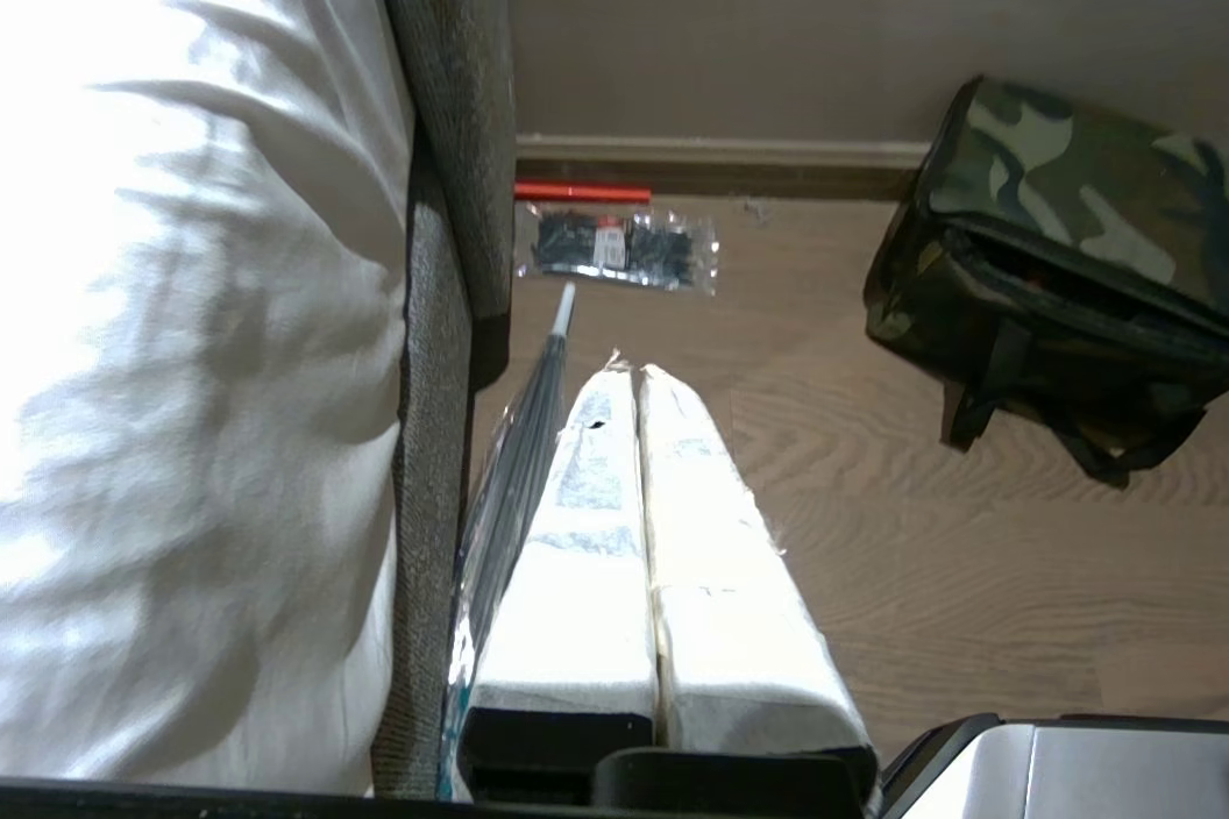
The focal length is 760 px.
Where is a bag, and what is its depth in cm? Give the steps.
Position in the image: (1086, 280)
Edges: (1047, 425), (1143, 124)
Span in the image = √((1143 - 1047)² + (425 - 124)²) = 316 px
True span ≈ 28.7 cm
Depth = focal length · true span / span in the image = 760 · 28.7 / 316 = 69.0 cm
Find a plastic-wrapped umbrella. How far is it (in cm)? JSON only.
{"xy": [521, 451], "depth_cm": 73.3}
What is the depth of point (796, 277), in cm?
83.6
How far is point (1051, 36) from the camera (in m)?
0.683
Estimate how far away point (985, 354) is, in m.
0.722
